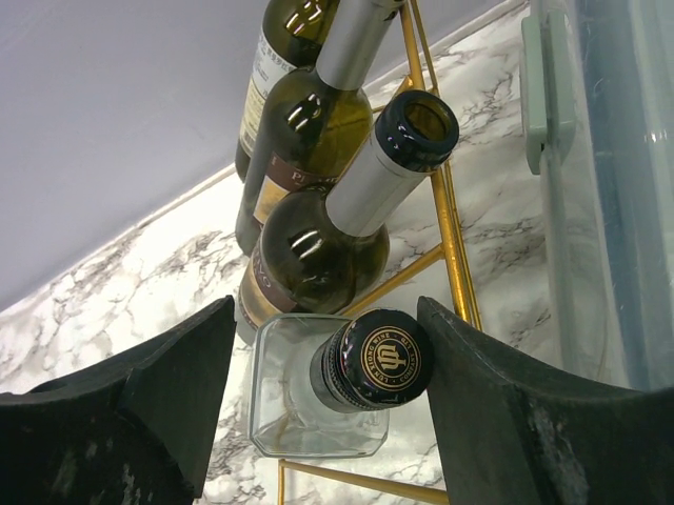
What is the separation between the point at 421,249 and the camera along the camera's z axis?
0.379 meters

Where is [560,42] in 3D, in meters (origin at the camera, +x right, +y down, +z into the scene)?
(0.129, -0.125, 0.238)

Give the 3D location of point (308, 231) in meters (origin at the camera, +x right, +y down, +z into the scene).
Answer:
(-0.017, -0.012, 0.213)

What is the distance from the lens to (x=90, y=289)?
552 millimetres

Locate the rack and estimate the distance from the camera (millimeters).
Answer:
[455, 254], 149 millimeters

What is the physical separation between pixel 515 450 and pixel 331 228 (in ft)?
0.484

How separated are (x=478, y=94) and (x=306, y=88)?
238mm

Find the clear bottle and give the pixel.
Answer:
(337, 380)

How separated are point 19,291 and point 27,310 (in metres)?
0.036

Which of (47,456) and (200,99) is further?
(200,99)

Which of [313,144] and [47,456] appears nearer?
[47,456]

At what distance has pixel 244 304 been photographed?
29.7 centimetres

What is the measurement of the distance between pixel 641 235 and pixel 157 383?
0.473ft

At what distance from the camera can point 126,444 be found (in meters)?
0.075

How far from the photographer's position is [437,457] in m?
0.315

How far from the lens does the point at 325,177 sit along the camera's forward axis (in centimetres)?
27.0

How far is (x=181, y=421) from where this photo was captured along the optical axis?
3.93 inches

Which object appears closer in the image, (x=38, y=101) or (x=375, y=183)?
(x=375, y=183)

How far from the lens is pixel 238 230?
392 mm
